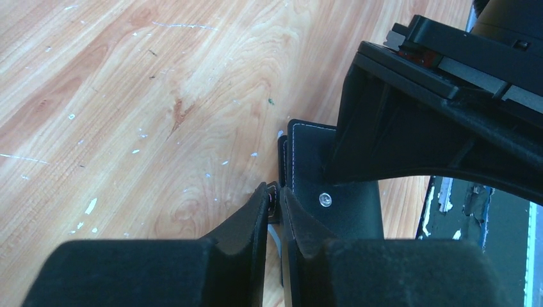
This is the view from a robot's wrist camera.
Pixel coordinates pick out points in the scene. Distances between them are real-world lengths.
point (309, 228) → point (40, 204) length - 6 inches.
point (510, 275)–point (39, 167) distance - 14 inches.
point (39, 167) range from camera - 6 inches.
closer to camera (point (47, 127) vs point (515, 100)) - Point (515, 100).
